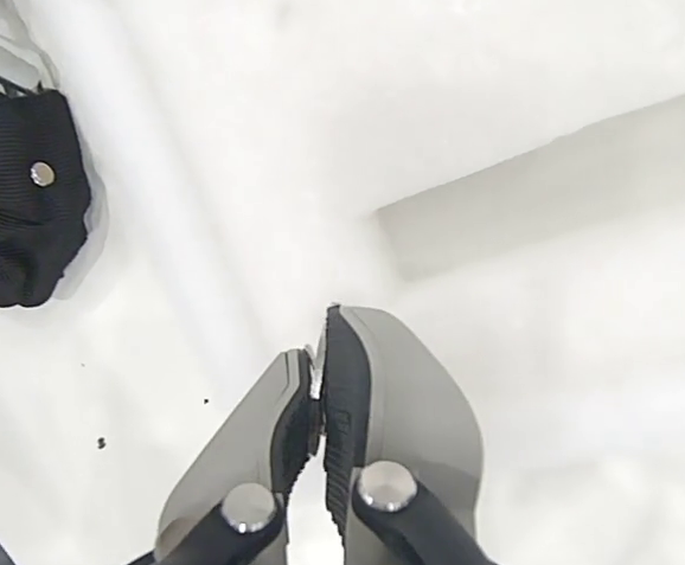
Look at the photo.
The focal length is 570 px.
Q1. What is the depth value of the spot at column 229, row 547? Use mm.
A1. 75 mm

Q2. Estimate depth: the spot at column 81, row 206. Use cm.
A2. 20.3 cm

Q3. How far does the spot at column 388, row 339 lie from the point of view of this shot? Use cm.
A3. 10.9 cm

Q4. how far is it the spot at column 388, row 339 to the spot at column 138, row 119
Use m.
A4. 0.132 m

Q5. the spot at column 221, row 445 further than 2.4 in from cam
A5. yes

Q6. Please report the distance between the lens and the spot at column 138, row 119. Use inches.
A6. 7.6 in

